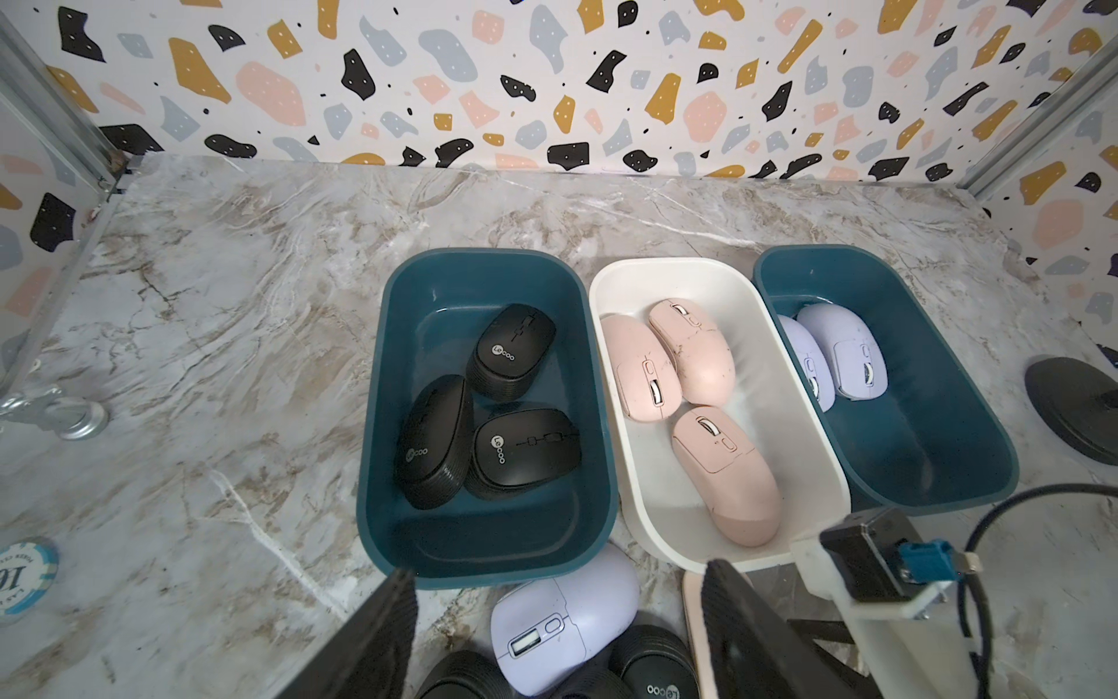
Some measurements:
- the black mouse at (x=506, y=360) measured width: 5.6 cm
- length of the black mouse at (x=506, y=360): 9.0 cm
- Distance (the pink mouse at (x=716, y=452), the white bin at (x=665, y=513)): 6.1 cm
